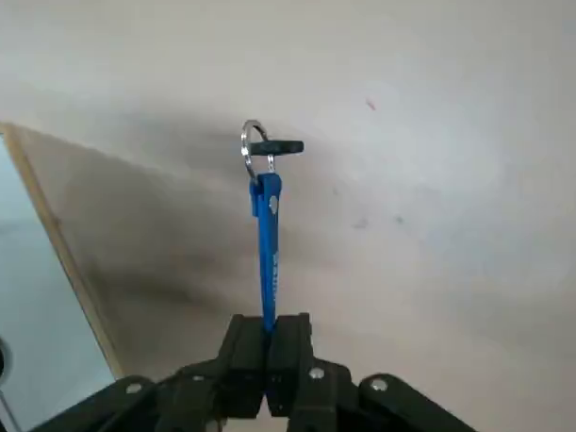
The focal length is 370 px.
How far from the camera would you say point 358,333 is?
34.2cm

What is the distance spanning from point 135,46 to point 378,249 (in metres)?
0.272

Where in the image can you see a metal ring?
(246, 141)

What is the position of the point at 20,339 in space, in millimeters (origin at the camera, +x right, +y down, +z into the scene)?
(-197, 91, 268)

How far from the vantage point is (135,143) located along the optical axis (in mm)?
322

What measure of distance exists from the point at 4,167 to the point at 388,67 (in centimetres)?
32.9

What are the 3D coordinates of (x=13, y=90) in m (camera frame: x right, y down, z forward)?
(-0.238, -0.110, 0.319)

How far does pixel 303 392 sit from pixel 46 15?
365 millimetres

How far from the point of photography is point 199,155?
321mm

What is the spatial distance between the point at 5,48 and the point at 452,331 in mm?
468

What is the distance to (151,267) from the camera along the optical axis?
342 millimetres

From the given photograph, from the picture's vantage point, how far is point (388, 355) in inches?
13.57

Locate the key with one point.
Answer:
(273, 149)

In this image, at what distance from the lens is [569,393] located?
341 millimetres

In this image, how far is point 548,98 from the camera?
11.58 inches

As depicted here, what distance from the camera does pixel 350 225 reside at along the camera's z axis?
0.324 m

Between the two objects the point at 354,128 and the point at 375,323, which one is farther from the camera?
the point at 375,323

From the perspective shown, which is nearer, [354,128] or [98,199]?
[354,128]
